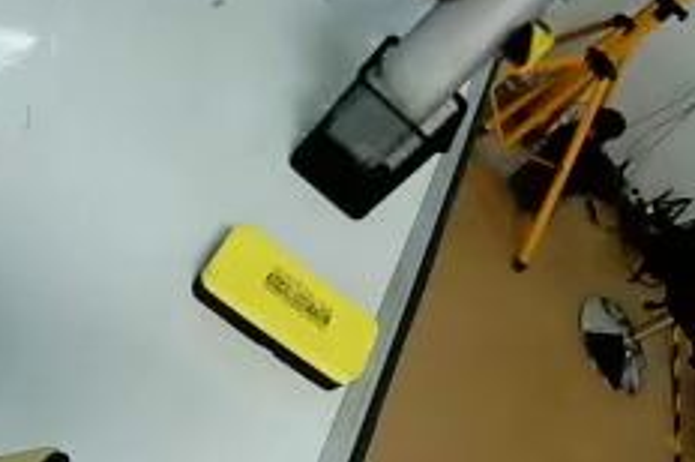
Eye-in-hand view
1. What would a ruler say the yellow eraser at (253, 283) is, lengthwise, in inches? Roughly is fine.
4 in
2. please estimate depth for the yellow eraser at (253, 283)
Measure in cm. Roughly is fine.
35 cm
